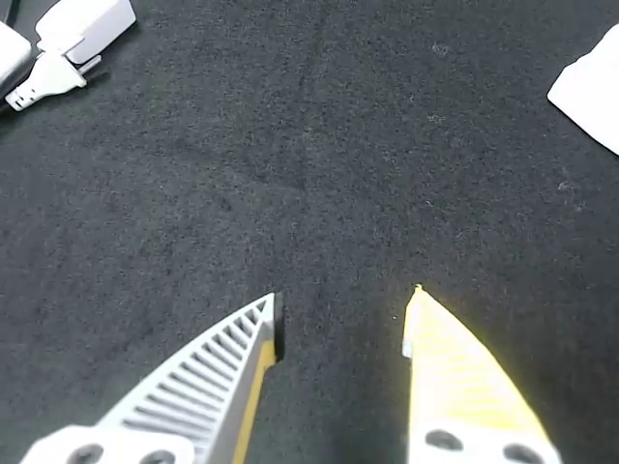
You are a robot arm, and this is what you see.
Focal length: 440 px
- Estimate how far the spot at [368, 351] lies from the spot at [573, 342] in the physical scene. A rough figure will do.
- 0.08m.
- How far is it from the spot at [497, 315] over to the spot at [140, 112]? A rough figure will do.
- 0.19m.
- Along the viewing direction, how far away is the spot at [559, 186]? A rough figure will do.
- 0.20m.
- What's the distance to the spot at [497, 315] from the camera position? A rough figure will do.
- 0.17m.
